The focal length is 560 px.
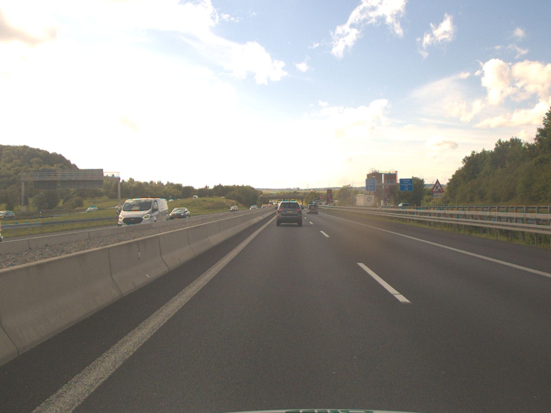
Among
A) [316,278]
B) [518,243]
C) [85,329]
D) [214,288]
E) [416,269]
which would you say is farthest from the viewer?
[518,243]

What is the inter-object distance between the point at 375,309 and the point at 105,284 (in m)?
4.10

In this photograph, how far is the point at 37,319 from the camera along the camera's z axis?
6268 millimetres

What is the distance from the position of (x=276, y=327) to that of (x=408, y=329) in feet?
5.37

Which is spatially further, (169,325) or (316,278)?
(316,278)

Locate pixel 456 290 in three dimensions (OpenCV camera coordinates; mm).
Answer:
(3233, 1441, 9825)

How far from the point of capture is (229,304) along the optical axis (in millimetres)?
8630

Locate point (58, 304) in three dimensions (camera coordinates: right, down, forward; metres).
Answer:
(-2.64, 1.14, 6.90)

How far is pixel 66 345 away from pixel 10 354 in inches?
28.8

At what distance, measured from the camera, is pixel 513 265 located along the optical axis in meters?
13.9

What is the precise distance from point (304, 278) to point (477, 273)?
4016mm

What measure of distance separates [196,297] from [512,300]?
5.14 m

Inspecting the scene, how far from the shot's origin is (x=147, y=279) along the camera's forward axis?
1065cm

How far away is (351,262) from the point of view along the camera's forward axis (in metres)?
14.7

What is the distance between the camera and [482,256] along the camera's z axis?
1626 centimetres

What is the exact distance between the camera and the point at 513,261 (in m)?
14.9

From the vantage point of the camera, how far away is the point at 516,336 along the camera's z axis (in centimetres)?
640

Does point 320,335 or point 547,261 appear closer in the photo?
point 320,335

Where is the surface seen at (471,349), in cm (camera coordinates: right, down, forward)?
(211, 147, 591)

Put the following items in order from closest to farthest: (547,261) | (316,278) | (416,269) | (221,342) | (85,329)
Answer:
1. (221,342)
2. (85,329)
3. (316,278)
4. (416,269)
5. (547,261)

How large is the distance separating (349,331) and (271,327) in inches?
39.3

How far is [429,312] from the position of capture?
7.95m
